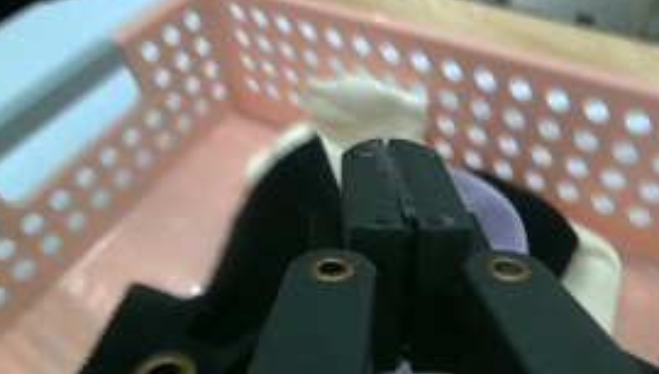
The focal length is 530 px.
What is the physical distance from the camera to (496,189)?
0.233m

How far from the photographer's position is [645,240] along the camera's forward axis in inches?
8.80

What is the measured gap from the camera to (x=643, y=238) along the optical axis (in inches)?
8.80

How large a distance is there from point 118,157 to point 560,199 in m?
0.208

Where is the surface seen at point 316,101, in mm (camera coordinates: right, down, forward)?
(-6, -41, 255)

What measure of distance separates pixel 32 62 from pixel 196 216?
0.252 meters

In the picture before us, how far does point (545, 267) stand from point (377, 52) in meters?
0.181

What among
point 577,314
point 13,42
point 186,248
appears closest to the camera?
point 577,314

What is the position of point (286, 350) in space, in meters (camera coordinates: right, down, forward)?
(-0.004, 0.017, 0.058)

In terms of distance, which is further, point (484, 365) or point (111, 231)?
point (111, 231)

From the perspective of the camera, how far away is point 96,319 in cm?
24.1

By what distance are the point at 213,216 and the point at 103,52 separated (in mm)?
92

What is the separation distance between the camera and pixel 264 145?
0.297m

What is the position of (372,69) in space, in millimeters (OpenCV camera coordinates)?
(20, -55, 244)

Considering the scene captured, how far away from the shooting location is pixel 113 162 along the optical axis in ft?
0.849

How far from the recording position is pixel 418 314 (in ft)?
0.268

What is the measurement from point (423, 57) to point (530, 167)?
2.67 inches

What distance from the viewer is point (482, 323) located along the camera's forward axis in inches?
2.65

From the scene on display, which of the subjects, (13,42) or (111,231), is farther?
(13,42)

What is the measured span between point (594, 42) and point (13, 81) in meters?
0.428

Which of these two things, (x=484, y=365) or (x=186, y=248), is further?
(x=186, y=248)

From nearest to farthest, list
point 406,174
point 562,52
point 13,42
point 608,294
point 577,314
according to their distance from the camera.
point 577,314, point 406,174, point 608,294, point 562,52, point 13,42

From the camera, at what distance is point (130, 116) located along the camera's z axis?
0.260m
